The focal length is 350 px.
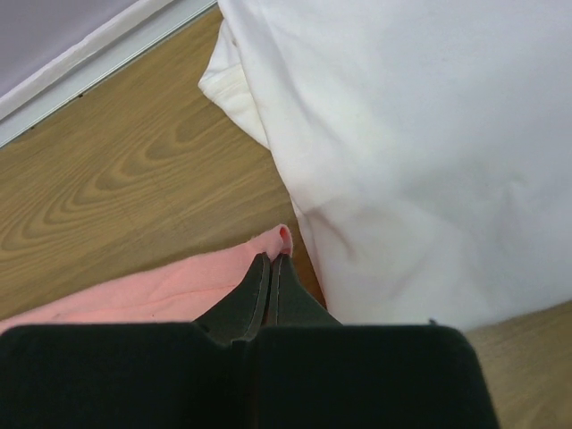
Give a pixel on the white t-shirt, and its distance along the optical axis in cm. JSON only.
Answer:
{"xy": [420, 151], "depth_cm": 17.2}

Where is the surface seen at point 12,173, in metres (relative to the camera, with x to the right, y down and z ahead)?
(-0.195, -0.030, 0.246)

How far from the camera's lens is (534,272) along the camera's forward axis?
0.16 meters

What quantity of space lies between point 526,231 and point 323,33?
13.9 centimetres

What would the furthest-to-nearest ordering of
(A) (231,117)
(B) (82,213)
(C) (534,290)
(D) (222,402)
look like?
(B) (82,213)
(A) (231,117)
(C) (534,290)
(D) (222,402)

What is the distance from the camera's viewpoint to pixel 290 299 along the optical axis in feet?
0.31

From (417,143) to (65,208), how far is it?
227 millimetres

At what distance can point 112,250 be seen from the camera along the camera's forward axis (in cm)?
23.0

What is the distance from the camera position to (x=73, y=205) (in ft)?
0.78

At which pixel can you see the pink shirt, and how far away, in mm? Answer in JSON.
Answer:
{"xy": [152, 291], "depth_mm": 214}

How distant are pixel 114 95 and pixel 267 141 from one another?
12.2cm

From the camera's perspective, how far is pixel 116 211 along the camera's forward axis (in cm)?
23.0

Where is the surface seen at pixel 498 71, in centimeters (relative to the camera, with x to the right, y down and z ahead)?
(10.1, -6.9, 16.6)

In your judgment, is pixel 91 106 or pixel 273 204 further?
pixel 91 106

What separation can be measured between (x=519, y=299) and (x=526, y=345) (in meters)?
0.04

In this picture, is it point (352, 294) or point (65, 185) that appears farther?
point (65, 185)

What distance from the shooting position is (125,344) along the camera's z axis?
33 mm

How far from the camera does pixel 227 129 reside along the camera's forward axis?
217 mm

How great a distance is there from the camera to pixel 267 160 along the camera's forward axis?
0.21 meters
